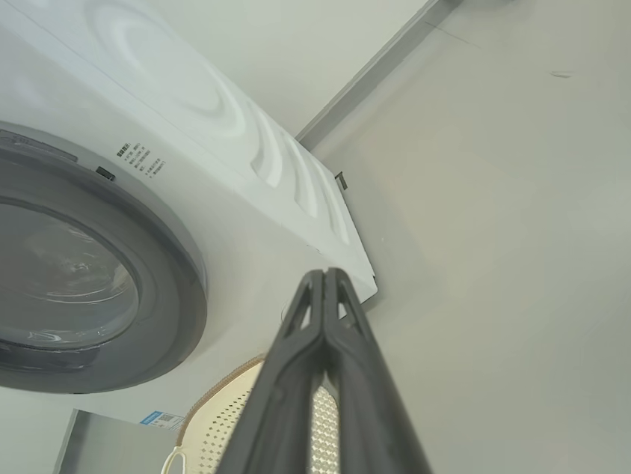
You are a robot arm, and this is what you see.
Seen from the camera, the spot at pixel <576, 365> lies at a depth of 33.8 centimetres.
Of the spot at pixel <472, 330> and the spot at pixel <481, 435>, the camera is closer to the spot at pixel <481, 435>.
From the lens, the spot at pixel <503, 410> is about 36.3 centimetres away.
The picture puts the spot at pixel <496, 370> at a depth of 38.6 centimetres.
